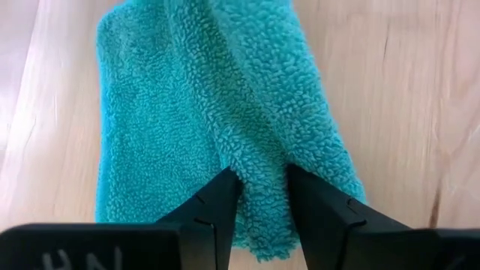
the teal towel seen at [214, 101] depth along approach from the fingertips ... 0.5cm.
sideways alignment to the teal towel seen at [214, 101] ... Left: 2.2cm.
